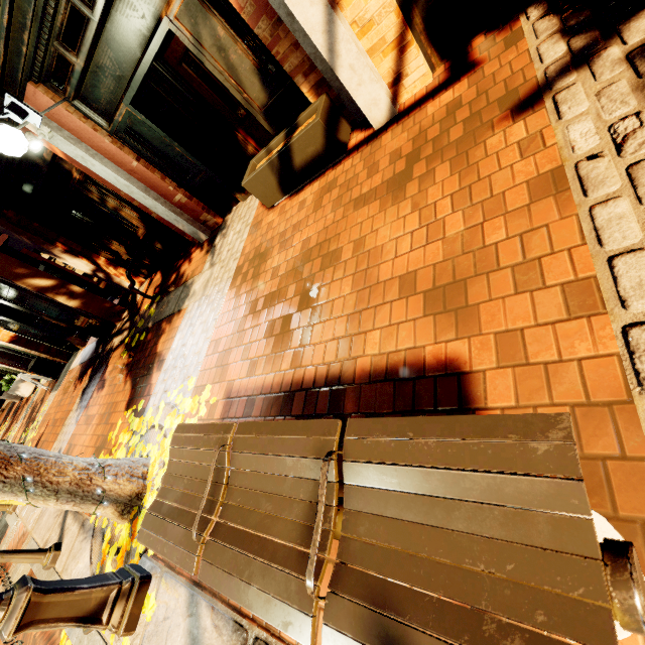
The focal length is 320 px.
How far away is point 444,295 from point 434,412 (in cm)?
73

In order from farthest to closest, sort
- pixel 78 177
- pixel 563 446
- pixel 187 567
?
1. pixel 78 177
2. pixel 187 567
3. pixel 563 446

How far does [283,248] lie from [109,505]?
10.8ft

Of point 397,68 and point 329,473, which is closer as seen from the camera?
point 329,473

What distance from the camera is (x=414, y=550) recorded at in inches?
39.0

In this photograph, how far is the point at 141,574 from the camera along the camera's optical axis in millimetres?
2666

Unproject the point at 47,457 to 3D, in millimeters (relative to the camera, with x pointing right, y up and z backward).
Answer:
(-2608, -1278, -3062)

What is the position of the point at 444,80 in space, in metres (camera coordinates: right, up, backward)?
(1.19, 2.35, -3.12)

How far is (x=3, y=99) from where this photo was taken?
14.5 feet

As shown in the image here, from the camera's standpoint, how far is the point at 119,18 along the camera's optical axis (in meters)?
3.77

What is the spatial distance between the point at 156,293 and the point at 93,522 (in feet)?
14.2

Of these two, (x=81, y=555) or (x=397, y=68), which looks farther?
(x=81, y=555)

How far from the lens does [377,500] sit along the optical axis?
113 centimetres

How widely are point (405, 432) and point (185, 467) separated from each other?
1.61m

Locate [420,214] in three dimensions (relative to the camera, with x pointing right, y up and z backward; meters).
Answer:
(0.76, 0.84, -2.49)

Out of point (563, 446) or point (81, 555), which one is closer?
point (563, 446)

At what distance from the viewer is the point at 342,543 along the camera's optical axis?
3.78 ft

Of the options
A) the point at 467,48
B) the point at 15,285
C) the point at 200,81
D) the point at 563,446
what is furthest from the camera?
the point at 15,285

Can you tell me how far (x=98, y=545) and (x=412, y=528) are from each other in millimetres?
4233

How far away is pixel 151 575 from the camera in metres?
2.71

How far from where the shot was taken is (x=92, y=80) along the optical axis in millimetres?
4438

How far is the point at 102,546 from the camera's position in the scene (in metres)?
3.53

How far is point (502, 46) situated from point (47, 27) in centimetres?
505
